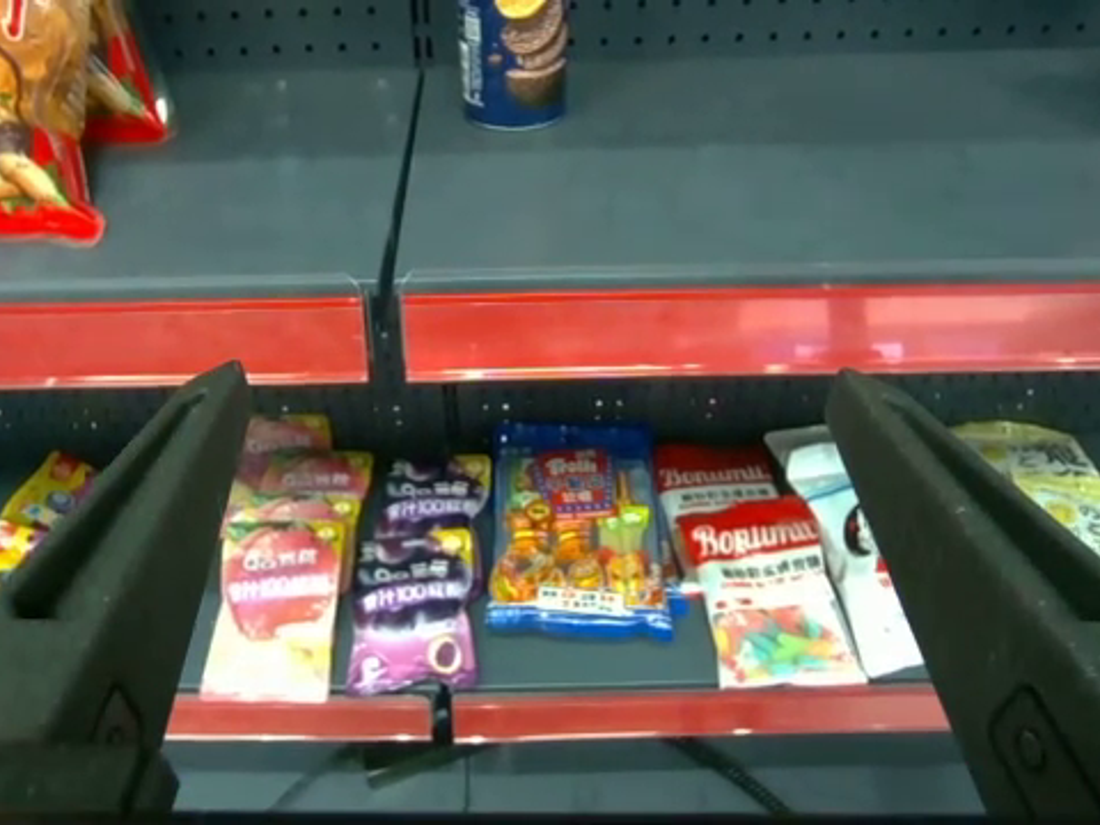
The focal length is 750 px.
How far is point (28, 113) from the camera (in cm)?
38.4
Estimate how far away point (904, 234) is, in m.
0.36
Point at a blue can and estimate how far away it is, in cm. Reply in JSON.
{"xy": [530, 76], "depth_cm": 44.3}
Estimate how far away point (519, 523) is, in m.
0.70
